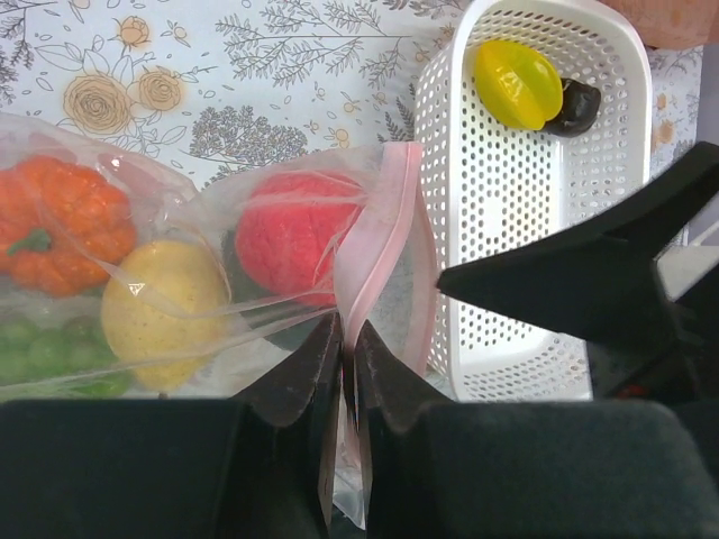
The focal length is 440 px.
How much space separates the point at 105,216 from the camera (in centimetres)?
26.1

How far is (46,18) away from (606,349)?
370 mm

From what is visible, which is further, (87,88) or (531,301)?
(87,88)

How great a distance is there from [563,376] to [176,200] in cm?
40.1

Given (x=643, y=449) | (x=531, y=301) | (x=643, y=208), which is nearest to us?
(x=643, y=449)

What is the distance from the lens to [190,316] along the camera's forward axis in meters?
0.267

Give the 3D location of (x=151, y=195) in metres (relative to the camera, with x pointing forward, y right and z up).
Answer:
(0.297, -0.135, 0.053)

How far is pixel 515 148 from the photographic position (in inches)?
17.73

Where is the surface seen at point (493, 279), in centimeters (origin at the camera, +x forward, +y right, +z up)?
(20.5, 6.7, -0.2)

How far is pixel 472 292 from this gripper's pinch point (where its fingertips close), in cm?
8.9

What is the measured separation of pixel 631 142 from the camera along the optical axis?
1.387ft

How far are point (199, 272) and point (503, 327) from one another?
1.080ft

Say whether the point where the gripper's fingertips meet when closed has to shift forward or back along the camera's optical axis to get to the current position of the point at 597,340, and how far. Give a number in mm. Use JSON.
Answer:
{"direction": "forward", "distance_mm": 57}

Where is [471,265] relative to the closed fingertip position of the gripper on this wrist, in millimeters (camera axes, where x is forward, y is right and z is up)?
(57, 58, 22)

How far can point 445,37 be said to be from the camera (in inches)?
15.87

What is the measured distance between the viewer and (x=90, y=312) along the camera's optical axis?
266mm

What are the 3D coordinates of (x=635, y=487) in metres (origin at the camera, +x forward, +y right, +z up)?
(0.029, 0.019, -0.014)

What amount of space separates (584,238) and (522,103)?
0.260 m

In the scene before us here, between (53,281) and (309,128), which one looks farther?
(309,128)

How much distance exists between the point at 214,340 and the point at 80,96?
0.600 feet

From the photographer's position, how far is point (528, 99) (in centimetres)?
39.4

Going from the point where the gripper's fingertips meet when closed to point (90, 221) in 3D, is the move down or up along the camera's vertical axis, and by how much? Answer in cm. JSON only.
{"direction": "up", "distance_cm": 4.9}

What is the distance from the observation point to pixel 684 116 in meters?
0.589

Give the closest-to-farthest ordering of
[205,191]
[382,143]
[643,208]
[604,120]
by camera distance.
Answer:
[643,208], [205,191], [382,143], [604,120]

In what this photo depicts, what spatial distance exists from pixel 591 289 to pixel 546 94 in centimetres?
26.9

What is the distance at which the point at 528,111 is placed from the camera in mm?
400

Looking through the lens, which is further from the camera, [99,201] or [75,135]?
[75,135]
